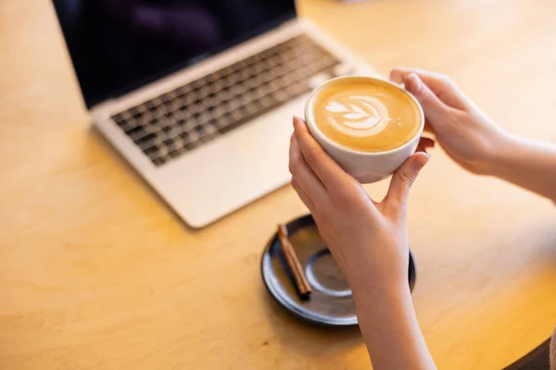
How broad is the cinnamon stick, in mm? 10 millimetres
is the white ceramic cup thinner than 61 millimetres across
Return a boolean. false
what length is the cinnamon stick
Use mm. 74 millimetres
Which object is bigger overall: the laptop keyboard or the cup rim? the laptop keyboard
Tell me how far it is between the white ceramic cup seen at (364, 159) and the cinnamon stick seen at (294, 264). Use mm. 148 millimetres
